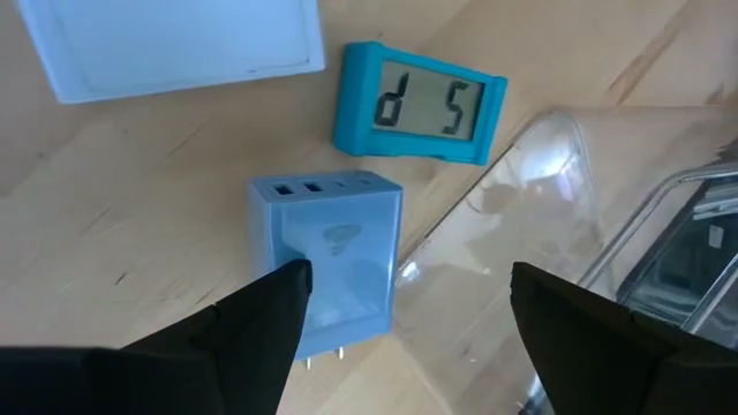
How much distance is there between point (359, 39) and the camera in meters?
0.122

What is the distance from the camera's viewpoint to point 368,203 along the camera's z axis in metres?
0.111

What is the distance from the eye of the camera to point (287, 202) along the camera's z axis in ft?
0.322

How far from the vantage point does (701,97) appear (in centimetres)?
26.2

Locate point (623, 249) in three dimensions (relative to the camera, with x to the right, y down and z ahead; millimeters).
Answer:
(193, 29, 285)

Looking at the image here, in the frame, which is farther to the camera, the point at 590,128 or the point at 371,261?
the point at 590,128

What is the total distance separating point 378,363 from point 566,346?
0.123 m

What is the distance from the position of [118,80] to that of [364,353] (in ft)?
0.478

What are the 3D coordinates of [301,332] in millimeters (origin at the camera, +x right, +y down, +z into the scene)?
(-19, 33, 100)

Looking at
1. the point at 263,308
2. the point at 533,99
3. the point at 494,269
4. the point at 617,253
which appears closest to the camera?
the point at 263,308

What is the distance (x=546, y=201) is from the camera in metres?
0.208

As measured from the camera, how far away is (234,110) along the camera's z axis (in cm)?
11.1

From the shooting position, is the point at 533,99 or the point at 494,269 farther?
the point at 494,269

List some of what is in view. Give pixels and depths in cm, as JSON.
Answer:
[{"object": "teal digital clock", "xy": [421, 104], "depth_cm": 12.9}, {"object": "pale blue charger block", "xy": [329, 259], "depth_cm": 10.9}]

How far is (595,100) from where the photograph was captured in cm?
19.9

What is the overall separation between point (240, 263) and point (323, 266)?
37 mm

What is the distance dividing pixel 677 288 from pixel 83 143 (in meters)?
0.442

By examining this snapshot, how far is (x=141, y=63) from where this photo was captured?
3.28 inches
